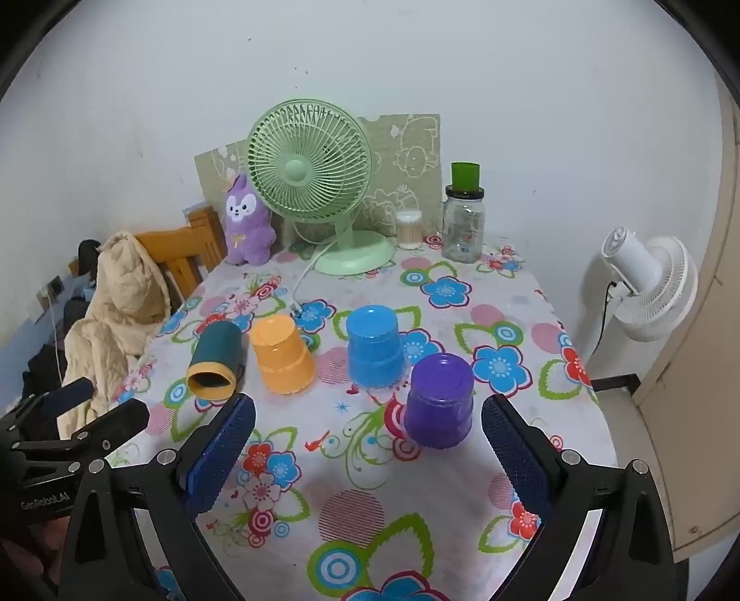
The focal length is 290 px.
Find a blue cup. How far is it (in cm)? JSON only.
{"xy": [376, 362], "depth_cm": 29.4}
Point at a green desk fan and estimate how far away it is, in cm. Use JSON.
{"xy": [309, 161], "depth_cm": 36.8}
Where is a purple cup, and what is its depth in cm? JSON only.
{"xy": [438, 414], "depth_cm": 21.8}
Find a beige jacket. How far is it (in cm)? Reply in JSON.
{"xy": [129, 307], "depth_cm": 59.2}
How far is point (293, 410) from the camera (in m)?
0.309
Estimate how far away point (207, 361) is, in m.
0.303
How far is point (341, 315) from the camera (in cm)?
43.9
